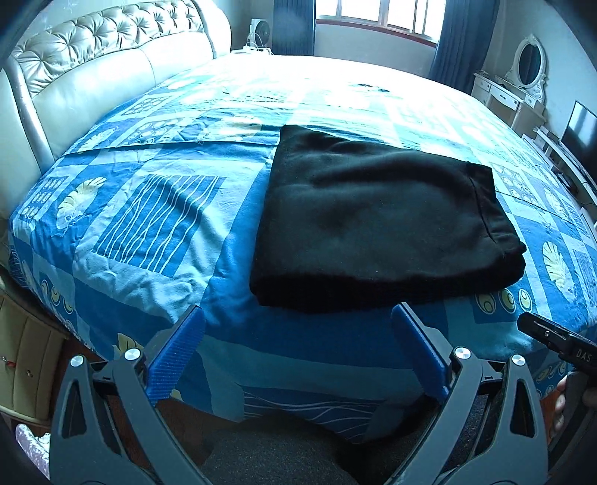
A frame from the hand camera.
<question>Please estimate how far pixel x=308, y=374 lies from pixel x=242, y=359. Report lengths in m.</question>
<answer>Approx. 0.057m</answer>
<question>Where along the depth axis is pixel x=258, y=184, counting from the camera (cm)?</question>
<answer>Approx. 28.3cm</answer>
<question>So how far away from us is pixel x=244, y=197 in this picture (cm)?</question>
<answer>Approx. 26.6cm</answer>
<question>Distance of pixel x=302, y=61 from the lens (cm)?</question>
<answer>Approx. 97.4cm</answer>
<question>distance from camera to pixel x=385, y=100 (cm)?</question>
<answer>Approx. 57.5cm</answer>
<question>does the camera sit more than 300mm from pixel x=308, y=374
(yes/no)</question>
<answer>No</answer>
